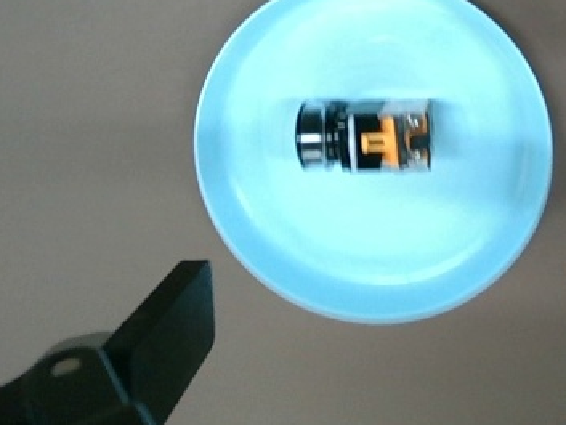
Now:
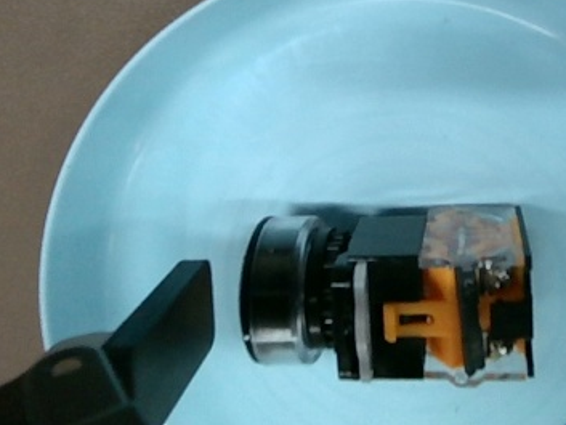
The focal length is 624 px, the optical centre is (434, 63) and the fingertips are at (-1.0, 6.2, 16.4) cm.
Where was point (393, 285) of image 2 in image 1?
[366, 127]
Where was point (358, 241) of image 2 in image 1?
[350, 108]
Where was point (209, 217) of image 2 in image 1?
[275, 106]
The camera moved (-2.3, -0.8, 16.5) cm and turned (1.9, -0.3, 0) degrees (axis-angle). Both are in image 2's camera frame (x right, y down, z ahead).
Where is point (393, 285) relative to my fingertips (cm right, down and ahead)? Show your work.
Same point in image 1: (366, 127)
Lens distortion: small
Corrected for the turn = (366, 127) rotated by (-1.9, 0.3, 0) degrees = (369, 148)
Shift in y = 148 - 285 = -137 px
Pixels from centre = 148 - 63 = 85 px
Depth = (focal length · move down - pixels from centre · move ahead) / shift = (624 · (-0.8) - 85 · 16.5) / (-137) = (-499.2 - 1402.5) / (-137) = -1901.7 / (-137) = 13.9 cm
Right of the camera = (x - centre x) · depth / focal length = (393 - 434) · 13.9 / 624 = -0.9 cm
Down from the camera = (y - centre y) · depth / focal length = (285 - 63) · 13.9 / 624 = 4.9 cm
Offset = (right, down, depth) - fingertips = (-0.9, 4.9, 13.9) - (-1.0, 6.2, 16.4) = (0.1, -1.3, -2.5) cm
Between the fingers? maybe
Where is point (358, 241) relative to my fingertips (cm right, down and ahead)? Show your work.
Same point in image 1: (350, 108)
Lens distortion: small
Corrected for the turn = (350, 108) rotated by (-1.9, 0.3, 0) degrees = (353, 129)
Shift in y = 129 - 241 = -112 px
Pixels from centre = 129 - 63 = 66 px
Depth = (focal length · move down - pixels from centre · move ahead) / shift = (624 · (-0.8) - 66 · 16.5) / (-112) = (-499.2 - 1089) / (-112) = -1588.2 / (-112) = 14.2 cm
Right of the camera = (x - centre x) · depth / focal length = (358 - 434) · 14.2 / 624 = -1.7 cm
Down from the camera = (y - centre y) · depth / focal length = (241 - 63) · 14.2 / 624 = 4.1 cm
Offset = (right, down, depth) - fingertips = (-1.7, 4.1, 14.2) - (-1.0, 6.2, 16.4) = (-0.7, -2.1, -2.2) cm
Between the fingers? no
